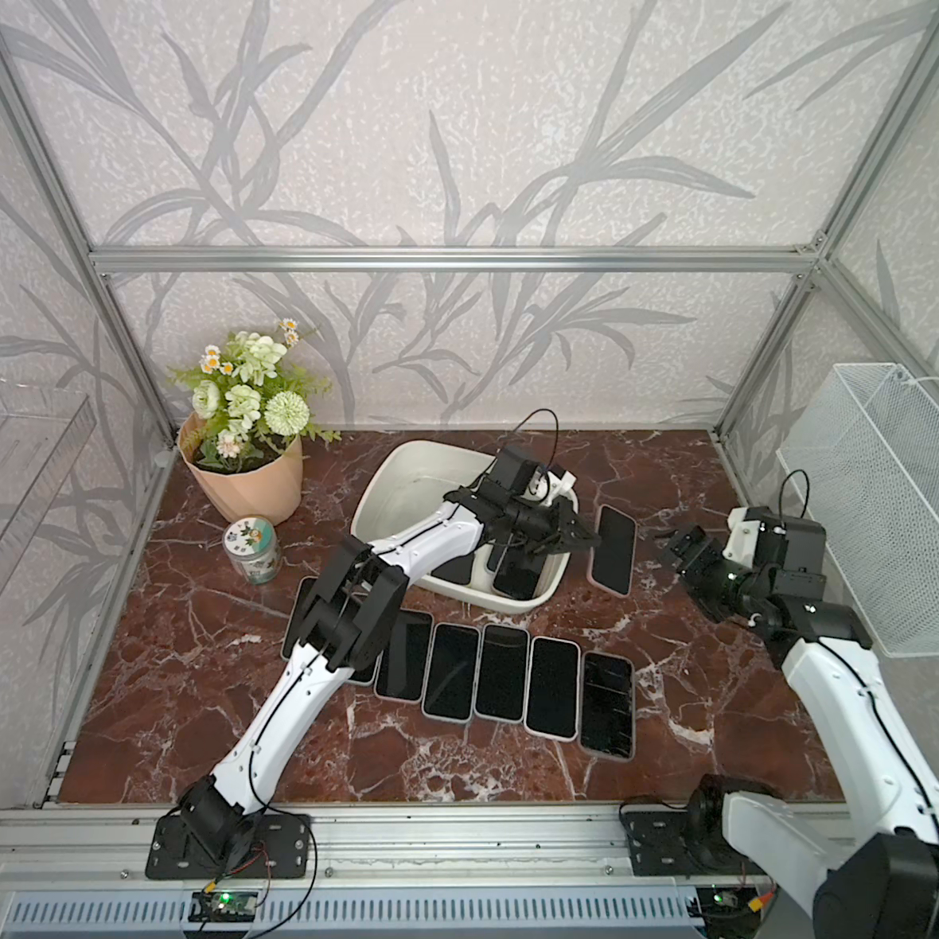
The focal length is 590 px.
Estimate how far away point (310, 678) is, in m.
0.65
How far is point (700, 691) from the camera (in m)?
0.89
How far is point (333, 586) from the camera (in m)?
0.66
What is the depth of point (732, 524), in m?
0.77
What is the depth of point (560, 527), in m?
0.86
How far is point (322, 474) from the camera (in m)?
1.16
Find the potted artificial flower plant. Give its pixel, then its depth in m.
(242, 444), 0.951 m
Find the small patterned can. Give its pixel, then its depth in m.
(251, 544), 0.950 m
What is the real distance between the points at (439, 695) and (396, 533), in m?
0.56
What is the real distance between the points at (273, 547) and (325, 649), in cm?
35.0
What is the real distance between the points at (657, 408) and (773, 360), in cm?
22.7
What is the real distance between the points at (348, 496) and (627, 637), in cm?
55.0
